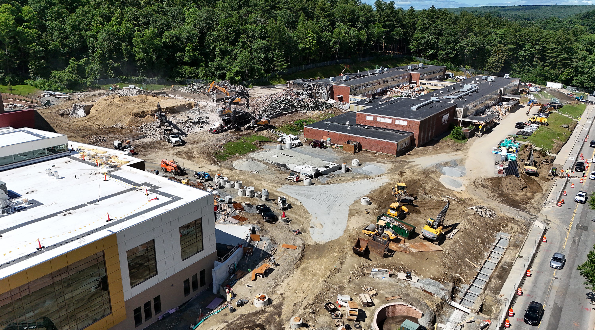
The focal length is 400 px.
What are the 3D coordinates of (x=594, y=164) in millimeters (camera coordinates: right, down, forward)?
(47511, -127, 64750)

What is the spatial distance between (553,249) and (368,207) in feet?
61.0

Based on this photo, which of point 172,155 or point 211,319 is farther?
point 172,155

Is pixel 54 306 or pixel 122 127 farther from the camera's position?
pixel 122 127

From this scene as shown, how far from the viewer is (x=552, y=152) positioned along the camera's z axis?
7062 cm

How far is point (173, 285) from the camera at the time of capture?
1150 inches

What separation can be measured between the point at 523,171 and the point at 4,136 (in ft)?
214

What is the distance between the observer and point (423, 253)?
37938 mm

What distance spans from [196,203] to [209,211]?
184 cm

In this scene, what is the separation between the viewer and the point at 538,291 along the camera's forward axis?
33.1 m

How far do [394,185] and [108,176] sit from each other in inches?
1336

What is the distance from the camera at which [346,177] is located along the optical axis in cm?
5547

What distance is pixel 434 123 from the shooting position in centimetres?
7281

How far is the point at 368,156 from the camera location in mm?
64250

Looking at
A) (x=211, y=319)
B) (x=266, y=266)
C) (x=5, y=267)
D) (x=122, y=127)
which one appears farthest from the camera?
(x=122, y=127)

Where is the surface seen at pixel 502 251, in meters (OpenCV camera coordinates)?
(20.06, 8.43, 39.53)

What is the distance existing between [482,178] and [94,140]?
59.1m

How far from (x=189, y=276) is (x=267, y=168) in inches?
1145

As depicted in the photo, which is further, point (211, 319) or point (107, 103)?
point (107, 103)

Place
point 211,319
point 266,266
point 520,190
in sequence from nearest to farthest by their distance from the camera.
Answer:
point 211,319
point 266,266
point 520,190

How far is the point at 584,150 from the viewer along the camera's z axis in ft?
240

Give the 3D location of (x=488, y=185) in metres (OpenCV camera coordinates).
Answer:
(25.72, 2.74, 54.38)

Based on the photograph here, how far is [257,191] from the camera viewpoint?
164ft
